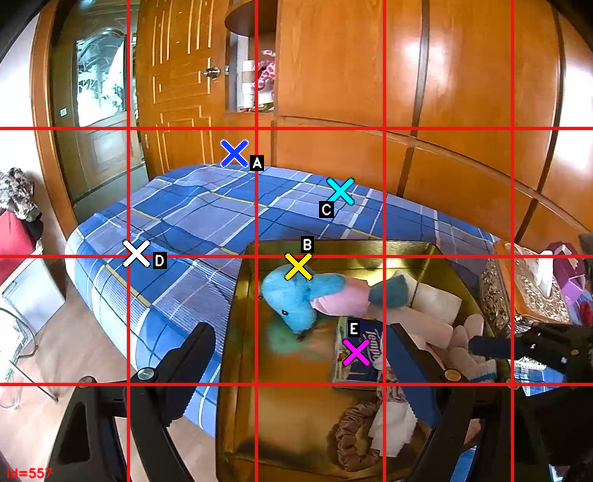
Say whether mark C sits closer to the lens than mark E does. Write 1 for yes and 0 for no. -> 0
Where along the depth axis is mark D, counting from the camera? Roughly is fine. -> 36 cm
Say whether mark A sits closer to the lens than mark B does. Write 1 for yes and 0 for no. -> 0
